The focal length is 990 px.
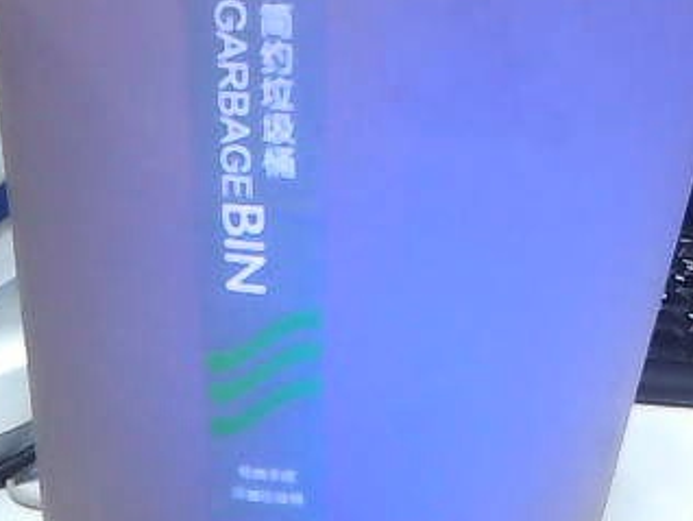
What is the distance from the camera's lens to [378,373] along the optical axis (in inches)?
7.92

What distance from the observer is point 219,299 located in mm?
196

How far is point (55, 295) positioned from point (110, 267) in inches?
0.84

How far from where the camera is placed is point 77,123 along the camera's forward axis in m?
0.190

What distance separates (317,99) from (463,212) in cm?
3.5

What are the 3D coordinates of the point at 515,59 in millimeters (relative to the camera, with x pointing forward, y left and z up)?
(177, -30, 35)

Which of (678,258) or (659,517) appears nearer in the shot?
(659,517)

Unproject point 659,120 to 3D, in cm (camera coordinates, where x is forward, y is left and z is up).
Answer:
(19.7, -6.1, 2.7)

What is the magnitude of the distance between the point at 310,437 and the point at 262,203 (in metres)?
0.053

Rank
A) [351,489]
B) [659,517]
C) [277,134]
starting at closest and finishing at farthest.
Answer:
[277,134]
[351,489]
[659,517]

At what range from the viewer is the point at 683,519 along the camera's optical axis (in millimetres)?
360

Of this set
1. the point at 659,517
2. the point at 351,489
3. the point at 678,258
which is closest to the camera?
the point at 351,489

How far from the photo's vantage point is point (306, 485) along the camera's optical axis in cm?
21.3

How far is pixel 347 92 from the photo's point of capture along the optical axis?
0.580 ft

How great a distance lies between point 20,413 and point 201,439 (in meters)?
0.227

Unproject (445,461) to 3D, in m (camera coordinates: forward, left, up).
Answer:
(0.215, -0.021, -0.043)

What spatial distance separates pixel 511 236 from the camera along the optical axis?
0.193 metres

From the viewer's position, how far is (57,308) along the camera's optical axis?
0.704 ft

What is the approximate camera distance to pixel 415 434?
0.209 meters

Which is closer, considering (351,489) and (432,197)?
(432,197)

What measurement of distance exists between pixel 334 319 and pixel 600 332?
6.3cm

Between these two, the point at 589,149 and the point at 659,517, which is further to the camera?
the point at 659,517

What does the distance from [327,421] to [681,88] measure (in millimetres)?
97
